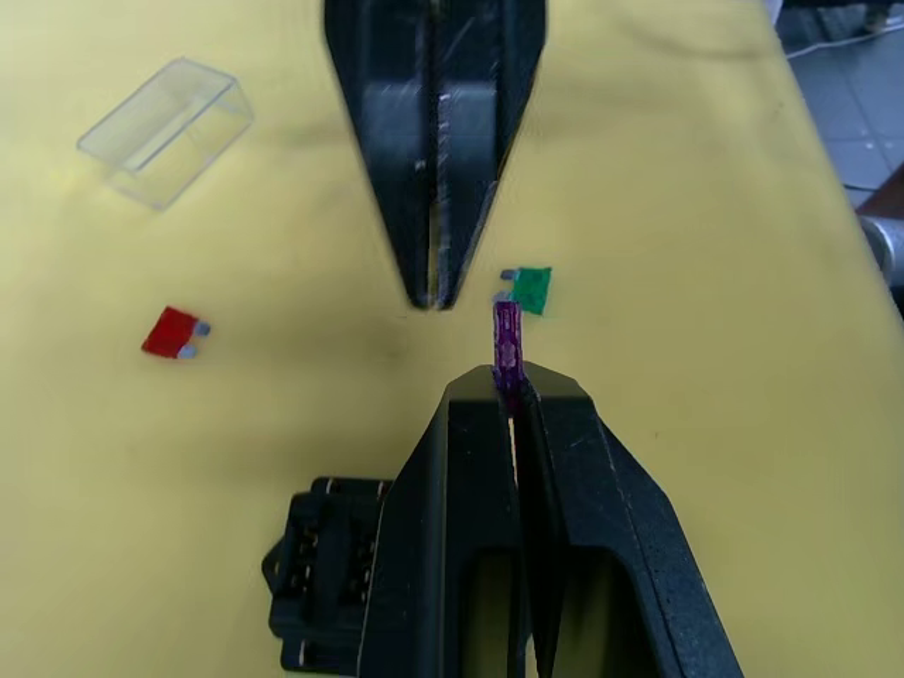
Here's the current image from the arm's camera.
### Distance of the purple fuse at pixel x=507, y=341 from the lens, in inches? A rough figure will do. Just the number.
3

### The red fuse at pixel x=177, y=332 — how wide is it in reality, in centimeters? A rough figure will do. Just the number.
2

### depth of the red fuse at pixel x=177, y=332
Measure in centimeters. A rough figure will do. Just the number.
20

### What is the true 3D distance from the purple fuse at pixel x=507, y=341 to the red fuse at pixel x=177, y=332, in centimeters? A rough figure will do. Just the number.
16

